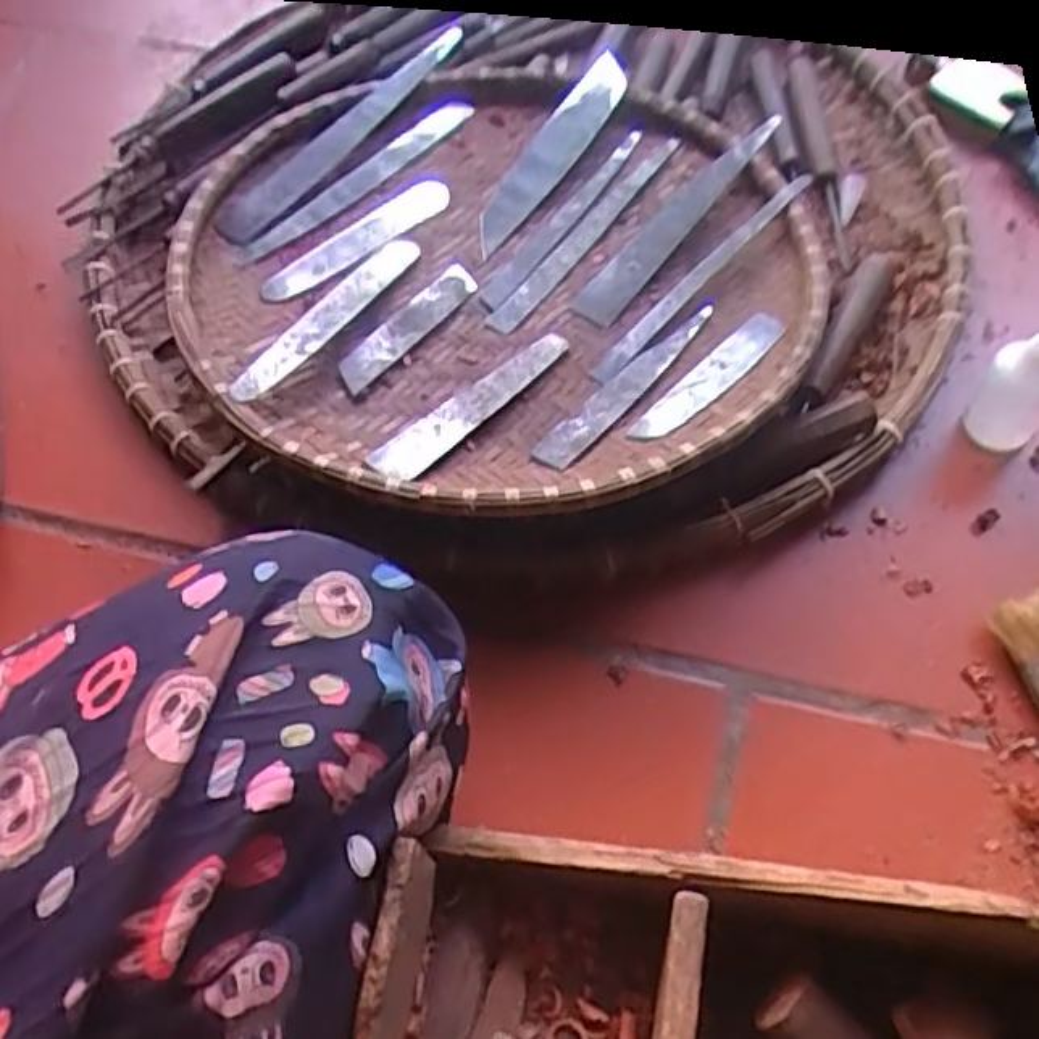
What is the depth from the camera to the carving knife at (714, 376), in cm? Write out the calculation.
Edges: (641, 439), (778, 318)
True size across the line of sight ≈ 9.2 cm
Size in pixels = √((778 − 641)² + (439 − 318)²) = 183 px
Focal length ≈ 940 px
Depth = focal length × true size ÷ size in pixels = 940 × 9.2 ÷ 183 = 47.3 cm
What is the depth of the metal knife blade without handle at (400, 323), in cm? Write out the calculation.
Edges: (343, 385), (470, 274)
True size across the line of sight ≈ 8.9 cm
Size in pixels = √((470 − 343)² + (385 − 274)²) = 169 px
Depth = focal length × true size ÷ size in pixels = 940 × 8.9 ÷ 169 = 49.5 cm
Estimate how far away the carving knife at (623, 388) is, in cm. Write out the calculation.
Edges: (540, 464), (712, 306)
True size across the line of sight ≈ 11.8 cm
Size in pixels = √((712 − 540)² + (464 − 306)²) = 234 px
Depth = focal length × true size ÷ size in pixels = 940 × 11.8 ÷ 234 = 47.4 cm
